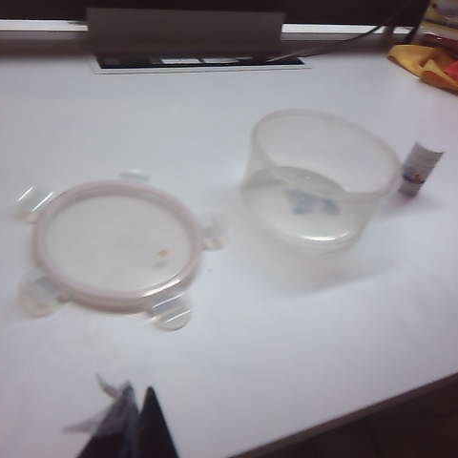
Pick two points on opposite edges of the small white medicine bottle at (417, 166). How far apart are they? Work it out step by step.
True size ~ 6.2 cm
Opposite edges: (401, 194), (428, 149)
Apparent size = sqrt((428 - 401)**2 + (194 - 149)**2) = 52 px
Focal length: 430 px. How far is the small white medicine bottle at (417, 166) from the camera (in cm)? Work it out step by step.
Depth = focal length * true size / apparent size = 430 * 6.2 / 52 = 51.3 cm
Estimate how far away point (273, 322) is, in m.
0.366
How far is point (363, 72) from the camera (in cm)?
79.3
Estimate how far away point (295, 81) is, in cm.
72.0
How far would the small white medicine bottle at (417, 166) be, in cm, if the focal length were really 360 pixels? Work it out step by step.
Depth = focal length * true size / apparent size = 360 * 6.2 / 52 = 42.9 cm
